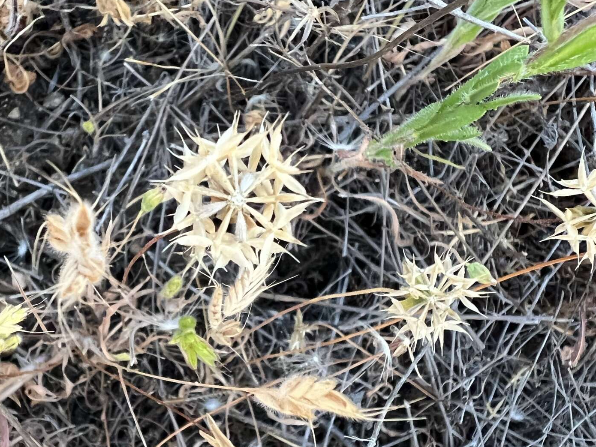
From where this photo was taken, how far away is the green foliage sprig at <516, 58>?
About 0.118 m.

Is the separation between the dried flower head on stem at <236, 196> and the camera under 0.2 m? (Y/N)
Y

